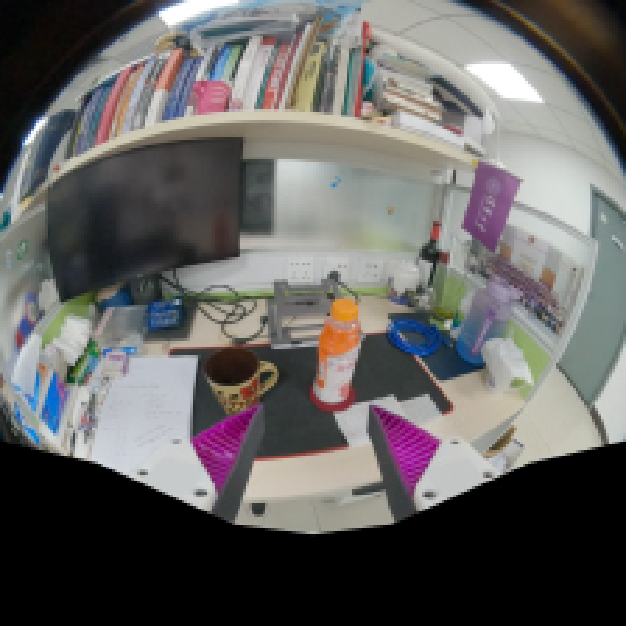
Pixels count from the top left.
Operator: The brown patterned mug is the destination. Which way should the orange drink bottle be pushed: left or right?
Robot: left
Operator: Which way must the dark monitor move to be centred horizontally in the photo, right or left?
Robot: right
Operator: Horizontally, relative to the orange cap at column 342, row 308, is the dark monitor left or right in the picture?
Robot: left
Operator: Given a 0.03 metres finger opening, is the orange drink bottle too wide? (yes/no)
Robot: yes
Operator: In the image, is the orange drink bottle up or down from the dark monitor?
Robot: down
Operator: With respect to the image's vertical axis, is the dark monitor displaced down or up from the orange cap at column 342, row 308?
Robot: up
